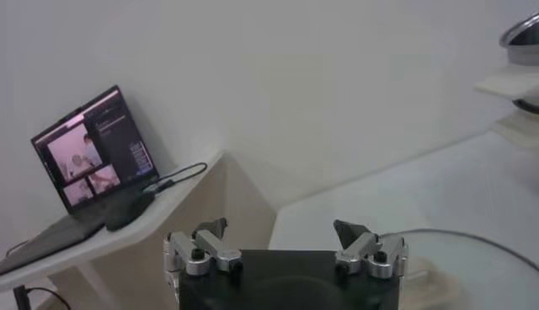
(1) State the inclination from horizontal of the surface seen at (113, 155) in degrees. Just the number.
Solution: 78
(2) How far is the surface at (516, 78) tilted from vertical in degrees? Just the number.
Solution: 80
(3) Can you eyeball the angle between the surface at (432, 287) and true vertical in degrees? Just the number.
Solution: 68
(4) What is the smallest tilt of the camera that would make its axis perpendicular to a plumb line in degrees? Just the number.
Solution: 14
